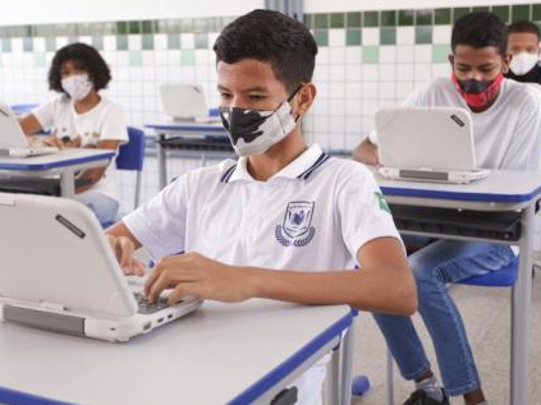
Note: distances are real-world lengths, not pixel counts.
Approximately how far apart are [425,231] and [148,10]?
13.0 feet

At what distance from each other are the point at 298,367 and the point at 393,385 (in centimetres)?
185

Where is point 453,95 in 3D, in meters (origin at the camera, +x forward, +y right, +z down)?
(2.89, 0.68, -0.40)

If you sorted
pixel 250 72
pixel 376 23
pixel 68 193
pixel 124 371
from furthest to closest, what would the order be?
1. pixel 376 23
2. pixel 68 193
3. pixel 250 72
4. pixel 124 371

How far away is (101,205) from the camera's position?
11.8ft

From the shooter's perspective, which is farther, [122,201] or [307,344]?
[122,201]

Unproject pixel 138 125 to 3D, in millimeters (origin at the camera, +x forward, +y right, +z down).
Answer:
(6011, -1031, -601)

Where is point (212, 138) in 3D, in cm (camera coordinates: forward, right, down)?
(471, -35, -39)

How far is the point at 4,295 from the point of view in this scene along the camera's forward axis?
47.8 inches

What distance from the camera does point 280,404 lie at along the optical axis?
3.69 feet

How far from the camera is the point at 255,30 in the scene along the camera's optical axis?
4.92 feet

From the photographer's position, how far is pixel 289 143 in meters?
1.59

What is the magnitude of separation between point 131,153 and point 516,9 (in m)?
2.49

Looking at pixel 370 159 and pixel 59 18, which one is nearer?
pixel 370 159

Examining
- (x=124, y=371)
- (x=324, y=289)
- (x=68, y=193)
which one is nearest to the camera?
(x=124, y=371)

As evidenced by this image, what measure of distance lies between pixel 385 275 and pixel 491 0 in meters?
3.79

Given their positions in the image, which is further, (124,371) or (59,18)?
(59,18)

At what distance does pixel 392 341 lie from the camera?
8.18 feet

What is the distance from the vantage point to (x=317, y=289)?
1284 millimetres

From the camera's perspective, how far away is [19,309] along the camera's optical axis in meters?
1.19

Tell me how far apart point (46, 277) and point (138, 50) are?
4.97m

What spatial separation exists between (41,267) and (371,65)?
13.9ft

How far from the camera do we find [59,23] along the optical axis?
6.12 m
